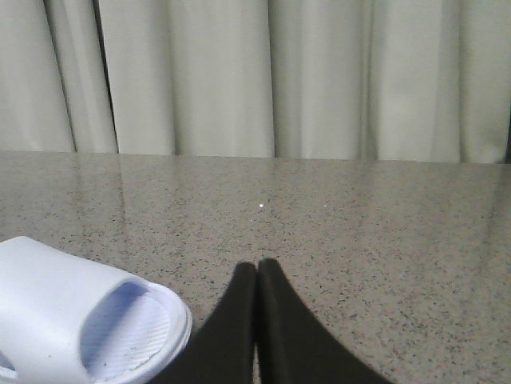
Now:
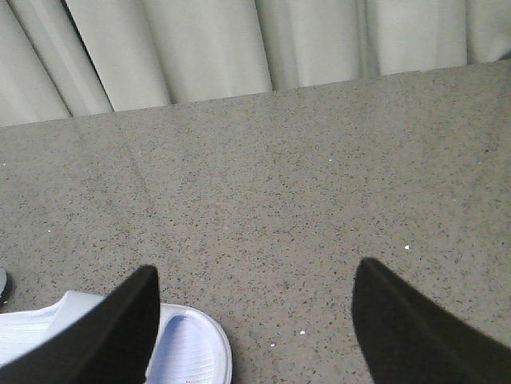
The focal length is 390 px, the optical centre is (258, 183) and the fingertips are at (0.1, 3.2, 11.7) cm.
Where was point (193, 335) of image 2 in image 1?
[152, 308]
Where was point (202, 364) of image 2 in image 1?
[154, 333]
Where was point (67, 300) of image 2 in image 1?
[16, 240]
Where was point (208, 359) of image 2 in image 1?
[163, 331]
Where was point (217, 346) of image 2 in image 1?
[175, 320]
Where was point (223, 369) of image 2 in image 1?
[173, 341]
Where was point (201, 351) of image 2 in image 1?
[157, 323]
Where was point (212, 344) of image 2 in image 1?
[171, 319]
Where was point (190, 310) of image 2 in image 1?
[155, 284]
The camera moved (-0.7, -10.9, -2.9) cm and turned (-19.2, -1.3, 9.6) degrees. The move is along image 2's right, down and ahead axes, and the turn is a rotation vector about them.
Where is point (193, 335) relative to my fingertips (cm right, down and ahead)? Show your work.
Match in image 1: (152, 308)
Lens distortion: small
With the camera's turn undone = (152, 308) rotated by (19.2, 1.3, -9.6) degrees = (177, 188)
Disparity in y = 188 − 335 = -147 px
Pixels from centre = 188 − 183 = 5 px
Depth = (focal length × move down − pixels from centre × move ahead) ÷ disparity = (390 × (-10.9) − 5 × (-2.9)) ÷ (-147) = (-4251 − (-14.5)) ÷ (-147) = -4236.5 ÷ (-147) = 28.8 cm
Right of the camera = (x − centre x) × depth ÷ focal length = (193 − 258) × 28.8 ÷ 390 = -4.8 cm
Down from the camera = (y − centre y) × depth ÷ focal length = (335 − 183) × 28.8 ÷ 390 = 11.2 cm
Offset = (right, down, depth) − fingertips = (-4.8, 11.2, 28.8) − (0.1, 3.2, 11.7) = (-4.9, 8.0, 17.1) cm
Would the fingertips close on that exact spot? no
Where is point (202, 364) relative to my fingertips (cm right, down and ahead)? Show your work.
Match in image 1: (154, 333)
Lens distortion: small
With the camera's turn undone = (154, 333) rotated by (19.2, 1.3, -9.6) degrees = (184, 209)
Disparity in y = 209 − 364 = -155 px
Pixels from centre = 209 − 183 = 26 px
Depth = (focal length × move down − pixels from centre × move ahead) ÷ disparity = (390 × (-10.9) − 26 × (-2.9)) ÷ (-155) = (-4251 − (-75.4)) ÷ (-155) = -4175.6 ÷ (-155) = 26.9 cm
Right of the camera ≈ -3.8 cm
Down from the camera ≈ 12.3 cm
Offset = (right, down, depth) − fingertips = (-3.8, 12.3, 26.9) − (0.1, 3.2, 11.7) = (-3.9, 9.1, 15.2) cm
Would the fingertips close on that exact spot? no
